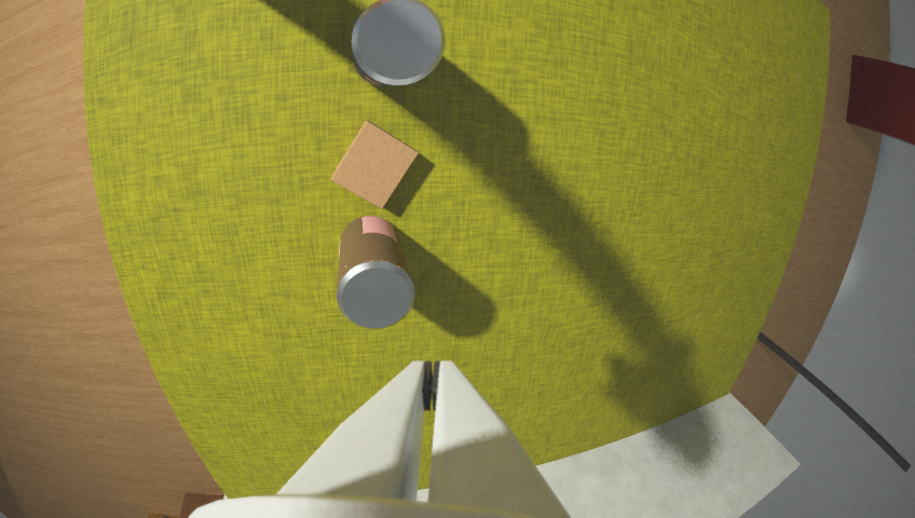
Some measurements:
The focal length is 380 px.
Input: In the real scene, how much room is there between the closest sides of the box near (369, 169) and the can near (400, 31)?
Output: 3.5 cm
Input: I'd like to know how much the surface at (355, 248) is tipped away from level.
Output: 90 degrees
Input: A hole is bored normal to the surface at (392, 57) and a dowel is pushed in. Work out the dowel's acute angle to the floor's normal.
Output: 0 degrees
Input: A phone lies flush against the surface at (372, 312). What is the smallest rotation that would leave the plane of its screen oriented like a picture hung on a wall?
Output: 90 degrees
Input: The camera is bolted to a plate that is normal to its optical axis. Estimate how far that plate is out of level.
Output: 29 degrees
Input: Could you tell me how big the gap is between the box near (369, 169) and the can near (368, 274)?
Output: 1.4 cm
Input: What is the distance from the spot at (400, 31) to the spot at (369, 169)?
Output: 15.7 cm
